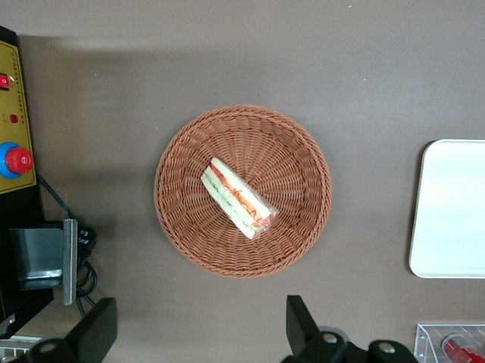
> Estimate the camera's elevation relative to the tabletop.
It's 532mm up.
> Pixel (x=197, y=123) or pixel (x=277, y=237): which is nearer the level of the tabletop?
It's pixel (x=277, y=237).
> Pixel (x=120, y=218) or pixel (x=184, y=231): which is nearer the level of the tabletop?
It's pixel (x=120, y=218).
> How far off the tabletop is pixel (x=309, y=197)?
Its height is 26mm.
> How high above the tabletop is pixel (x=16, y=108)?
Its height is 34mm.
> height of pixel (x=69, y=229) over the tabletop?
It's 81mm up.
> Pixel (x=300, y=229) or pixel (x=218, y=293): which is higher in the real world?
It's pixel (x=300, y=229).
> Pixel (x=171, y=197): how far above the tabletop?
Its height is 33mm.
